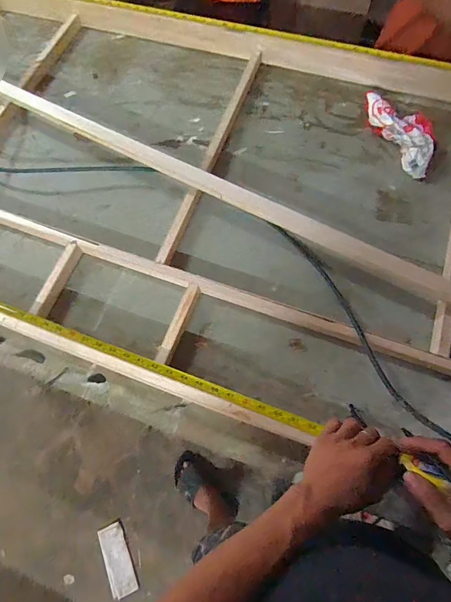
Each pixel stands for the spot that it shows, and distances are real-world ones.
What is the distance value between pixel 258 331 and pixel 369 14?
1.826 metres

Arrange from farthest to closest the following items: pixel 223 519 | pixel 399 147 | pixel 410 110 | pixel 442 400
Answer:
pixel 223 519, pixel 410 110, pixel 399 147, pixel 442 400

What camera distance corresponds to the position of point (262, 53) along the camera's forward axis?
32.88 inches

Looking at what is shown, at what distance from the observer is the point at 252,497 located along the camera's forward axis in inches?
49.56

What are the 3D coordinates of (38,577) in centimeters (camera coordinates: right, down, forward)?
(-62.6, 92.5, 121.7)

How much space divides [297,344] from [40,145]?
710mm

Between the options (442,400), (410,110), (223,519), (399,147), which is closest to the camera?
(442,400)

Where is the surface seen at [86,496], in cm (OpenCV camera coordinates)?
(-49.5, 69.9, 129.8)

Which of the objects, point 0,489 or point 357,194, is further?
point 0,489

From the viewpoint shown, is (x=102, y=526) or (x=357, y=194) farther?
(x=102, y=526)

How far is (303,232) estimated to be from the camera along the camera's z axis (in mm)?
645

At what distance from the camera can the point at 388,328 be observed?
2.052ft

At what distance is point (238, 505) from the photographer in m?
1.250

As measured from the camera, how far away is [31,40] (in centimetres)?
94.7

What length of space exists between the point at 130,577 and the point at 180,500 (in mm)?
277

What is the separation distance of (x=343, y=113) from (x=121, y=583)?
59.74 inches

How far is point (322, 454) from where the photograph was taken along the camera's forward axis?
46.7 centimetres

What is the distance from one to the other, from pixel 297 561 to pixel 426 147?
0.725 m

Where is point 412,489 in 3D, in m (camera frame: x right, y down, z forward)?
(0.219, 0.221, 0.426)

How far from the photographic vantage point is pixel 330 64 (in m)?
0.816

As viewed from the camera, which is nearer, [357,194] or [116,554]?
[357,194]

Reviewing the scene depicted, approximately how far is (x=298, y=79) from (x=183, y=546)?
55.16 inches

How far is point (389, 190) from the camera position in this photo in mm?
720
